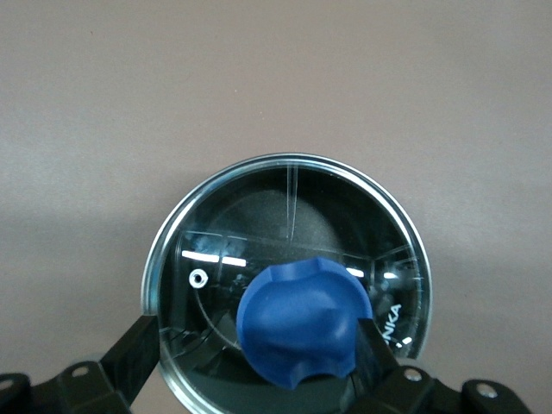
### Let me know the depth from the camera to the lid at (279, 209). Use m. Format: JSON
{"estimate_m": 0.273}

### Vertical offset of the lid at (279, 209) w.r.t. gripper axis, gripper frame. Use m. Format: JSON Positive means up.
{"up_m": 0.054}

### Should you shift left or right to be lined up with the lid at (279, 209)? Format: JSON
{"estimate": "right"}

